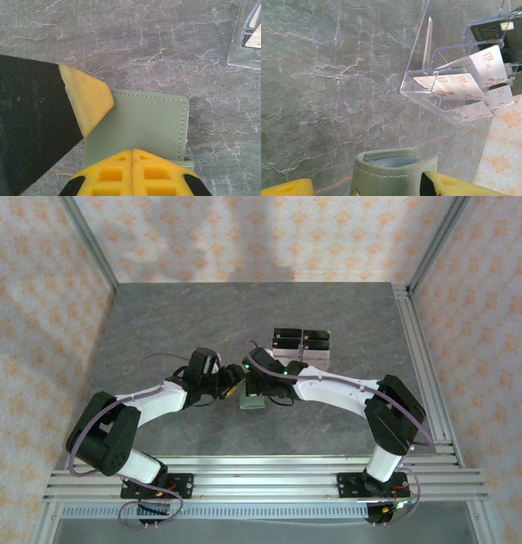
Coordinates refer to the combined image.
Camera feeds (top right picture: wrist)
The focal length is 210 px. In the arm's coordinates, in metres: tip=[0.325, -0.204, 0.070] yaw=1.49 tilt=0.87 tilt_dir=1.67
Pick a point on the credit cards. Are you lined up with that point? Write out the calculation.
Credit cards: pixel (471, 77)
Going straight down, the gripper lands at: (363, 180)
Error right in the image ≈ 0.141 m
Error up in the image ≈ 0.028 m
Image right, in the arm's axes = (cos(yaw), sin(yaw)) = (cos(1.49), sin(1.49)) = (0.081, 0.997)
Image up, in the arm's axes = (-sin(yaw), cos(yaw)) = (-0.997, 0.081)
Move = error right × image right + error up × image up = 0.141 × (0.081, 0.997) + 0.028 × (-0.997, 0.081) = (-0.016, 0.143) m
Target = tip + move = (0.325, -0.204) + (-0.016, 0.143) = (0.309, -0.061) m
Distance to move = √((-0.016)² + 0.143²) = 0.144 m
Lined up (within 0.02 m)? 0.144 ≥ 0.02, so no
